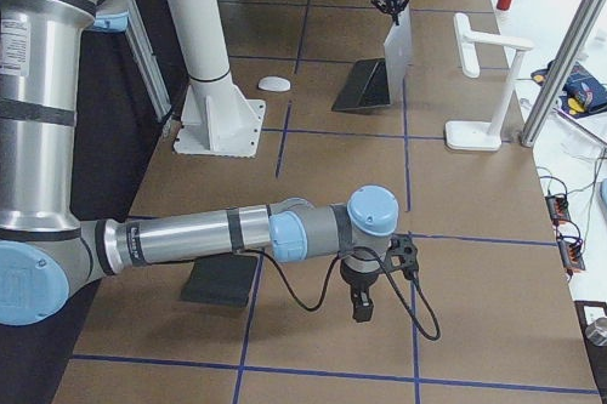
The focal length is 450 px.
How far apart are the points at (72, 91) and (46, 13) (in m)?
0.089
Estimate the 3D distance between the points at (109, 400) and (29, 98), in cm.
69.2
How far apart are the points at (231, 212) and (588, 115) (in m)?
1.536
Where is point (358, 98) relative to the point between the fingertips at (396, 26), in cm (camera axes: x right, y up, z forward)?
-10.7, -18.2, 13.7
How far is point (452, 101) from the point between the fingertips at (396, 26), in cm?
33.9
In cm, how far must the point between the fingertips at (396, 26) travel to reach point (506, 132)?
49.2
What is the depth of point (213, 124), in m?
1.389
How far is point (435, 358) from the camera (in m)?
1.035
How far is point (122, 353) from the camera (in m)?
1.041
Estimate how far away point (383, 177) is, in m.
1.361
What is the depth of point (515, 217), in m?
1.274
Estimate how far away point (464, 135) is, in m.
1.440
